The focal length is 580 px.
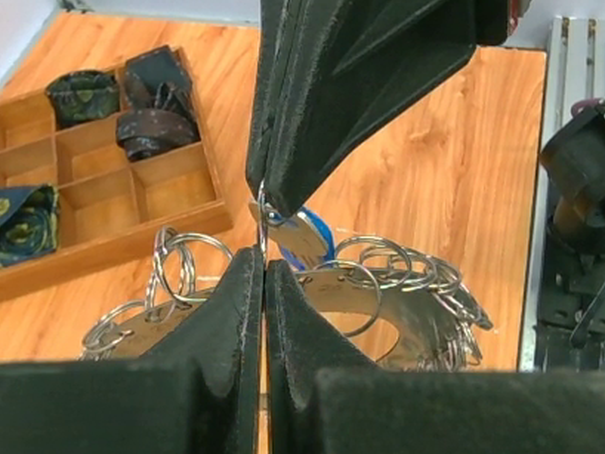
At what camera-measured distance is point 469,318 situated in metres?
0.19

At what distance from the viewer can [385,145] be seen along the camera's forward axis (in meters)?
0.65

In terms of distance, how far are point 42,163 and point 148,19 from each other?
0.29m

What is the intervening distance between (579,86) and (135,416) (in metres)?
0.73

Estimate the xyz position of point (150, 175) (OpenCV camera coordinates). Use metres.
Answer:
(-0.170, -0.058, 0.633)

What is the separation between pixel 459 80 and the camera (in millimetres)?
690

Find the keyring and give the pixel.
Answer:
(380, 266)

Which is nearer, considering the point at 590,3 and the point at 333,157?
the point at 333,157

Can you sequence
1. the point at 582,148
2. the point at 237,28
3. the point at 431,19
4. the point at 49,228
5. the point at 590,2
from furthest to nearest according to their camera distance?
the point at 237,28, the point at 590,2, the point at 49,228, the point at 582,148, the point at 431,19

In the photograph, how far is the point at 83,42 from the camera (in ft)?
2.68

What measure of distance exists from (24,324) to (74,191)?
0.490 feet

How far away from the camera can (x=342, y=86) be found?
14.8cm

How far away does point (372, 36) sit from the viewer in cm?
14.8

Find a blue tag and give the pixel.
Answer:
(312,234)

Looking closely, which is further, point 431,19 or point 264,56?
point 431,19

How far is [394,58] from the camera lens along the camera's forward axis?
0.541 ft

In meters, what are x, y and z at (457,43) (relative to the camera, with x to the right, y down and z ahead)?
(0.046, -0.054, 0.170)

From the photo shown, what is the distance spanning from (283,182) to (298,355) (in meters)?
0.07

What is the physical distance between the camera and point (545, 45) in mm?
760
